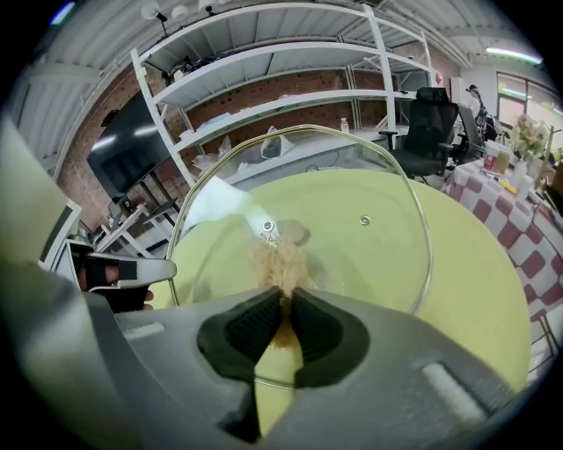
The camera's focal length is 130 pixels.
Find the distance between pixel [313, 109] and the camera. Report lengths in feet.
4.4 feet.
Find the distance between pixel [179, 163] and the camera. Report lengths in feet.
2.7 feet.
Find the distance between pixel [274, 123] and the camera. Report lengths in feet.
4.5 feet.
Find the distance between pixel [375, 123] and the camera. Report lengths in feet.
5.0 feet.
